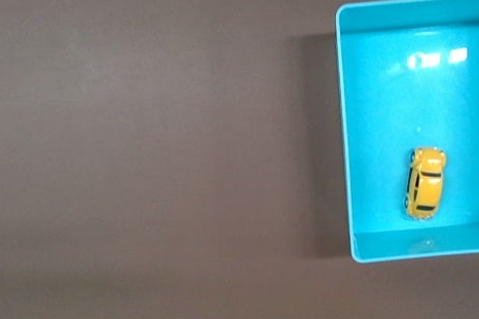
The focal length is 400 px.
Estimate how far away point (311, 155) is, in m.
0.60
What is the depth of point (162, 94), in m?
0.58
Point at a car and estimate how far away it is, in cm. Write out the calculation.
Location: (425, 182)
Edges: (421, 219), (430, 147)
Apparent size = sqrt((430 - 421)^2 + (219 - 147)^2) = 73 px
Actual size: about 10.8 cm
Distance from the camera = focal length * actual size / apparent size = 400 * 10.8 / 73 = 59.2 cm
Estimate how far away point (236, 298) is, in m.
0.64
